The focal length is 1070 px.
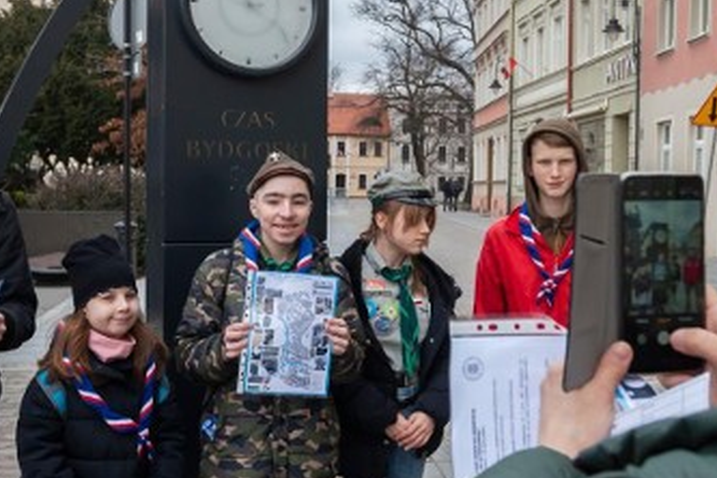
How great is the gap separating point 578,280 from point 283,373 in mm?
1922

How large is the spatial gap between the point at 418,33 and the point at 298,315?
5668 cm

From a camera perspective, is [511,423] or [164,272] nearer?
[511,423]

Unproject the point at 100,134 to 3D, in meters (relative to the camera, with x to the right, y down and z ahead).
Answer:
(-7.60, -3.07, 31.49)

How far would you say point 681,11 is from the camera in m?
26.3

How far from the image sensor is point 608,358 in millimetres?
1315

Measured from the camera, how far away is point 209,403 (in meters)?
3.43

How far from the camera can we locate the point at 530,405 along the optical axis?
2.17 m

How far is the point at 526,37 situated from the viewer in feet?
153

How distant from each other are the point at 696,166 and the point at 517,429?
24962 mm

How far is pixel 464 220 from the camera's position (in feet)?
149

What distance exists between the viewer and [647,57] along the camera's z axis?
2911 centimetres

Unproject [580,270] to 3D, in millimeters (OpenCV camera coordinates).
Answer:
(289, 41, 1390)

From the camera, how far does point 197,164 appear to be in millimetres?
3715

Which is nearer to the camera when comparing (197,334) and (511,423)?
(511,423)

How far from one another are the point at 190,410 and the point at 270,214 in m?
0.76

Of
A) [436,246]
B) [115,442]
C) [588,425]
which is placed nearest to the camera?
[588,425]

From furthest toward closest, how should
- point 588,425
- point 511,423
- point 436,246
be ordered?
point 436,246, point 511,423, point 588,425

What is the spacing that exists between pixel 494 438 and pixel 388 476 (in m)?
1.74

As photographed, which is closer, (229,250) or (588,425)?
(588,425)

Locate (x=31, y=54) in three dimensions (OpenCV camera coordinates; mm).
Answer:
(-1113, -626, 3640)

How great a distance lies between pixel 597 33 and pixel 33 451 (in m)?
34.0

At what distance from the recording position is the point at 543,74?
141 feet
